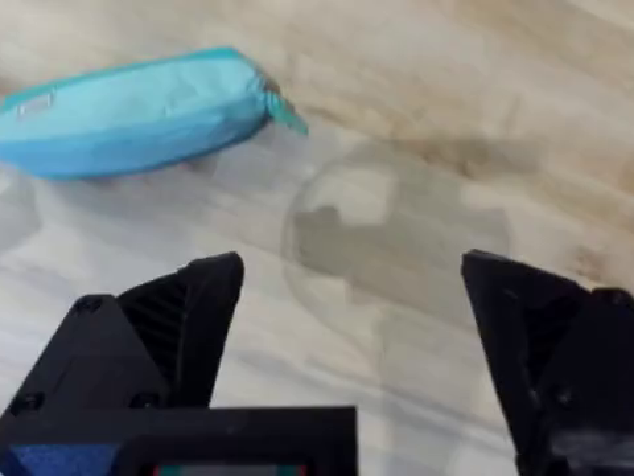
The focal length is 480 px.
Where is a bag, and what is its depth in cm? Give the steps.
Position in the image: (134, 118)
Opposite edges: (121, 68), (143, 169)
Span in pixels = √((143 - 121)² + (169 - 68)²) = 103 px
Real span ≈ 8.1 cm
Distance = focal length · real span / span in pixels = 480 · 8.1 / 103 = 37.7 cm
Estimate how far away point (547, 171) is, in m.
0.45
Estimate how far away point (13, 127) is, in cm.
37.1
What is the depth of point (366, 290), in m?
0.46
